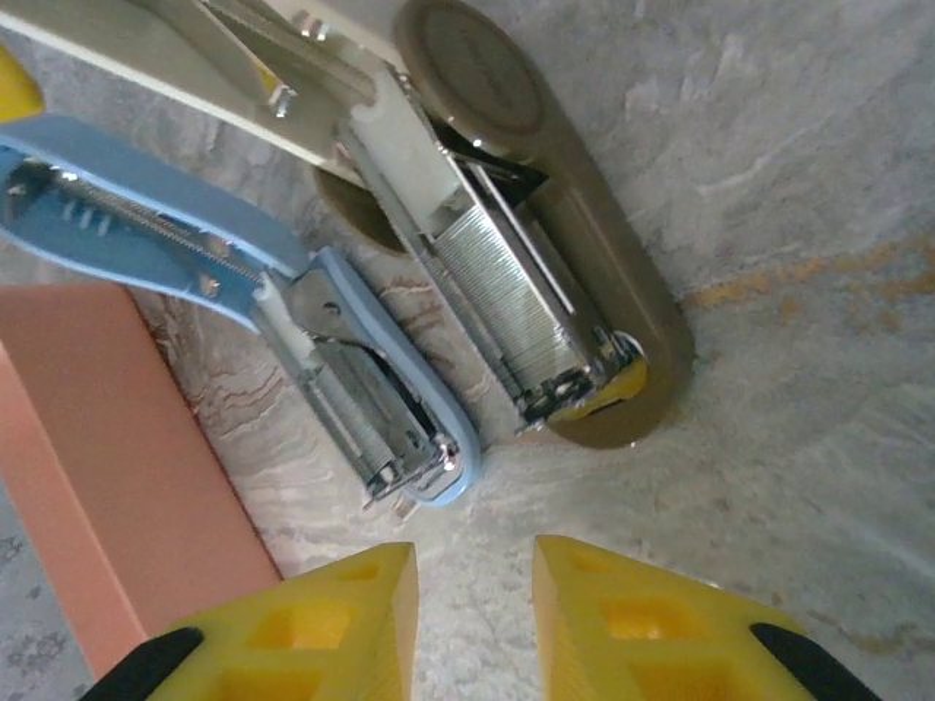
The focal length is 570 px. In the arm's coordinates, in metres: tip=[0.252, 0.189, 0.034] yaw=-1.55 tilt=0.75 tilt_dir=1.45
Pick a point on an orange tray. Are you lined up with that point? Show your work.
Orange tray: at (104, 453)
Where the gripper would land if lowered vertically: (549, 510)
Gap right in the picture ≈ -0.142 m
Gap up in the picture ≈ -0.023 m, ignoring height (the point only appears above the landing spot because of the viewpoint)
Picture right, in the arm's axes = (cos(yaw), sin(yaw)) = (cos(-1.55), sin(-1.55)) = (0.021, -1.000)
Picture up, in the arm's axes = (-sin(yaw), cos(yaw)) = (1.000, 0.021)
Move = gap right × picture right + gap up × picture up = -0.142 × (0.021, -1.000) + (-0.023) × (1.000, 0.021) = (-0.026, 0.142) m
Goal = tip + move = (0.252, 0.189) + (-0.026, 0.142) = (0.226, 0.331) m
Distance to move = √((-0.026)² + 0.142²) = 0.144 m
Lined up (within 0.02 m)? 0.144 ≥ 0.02, so no
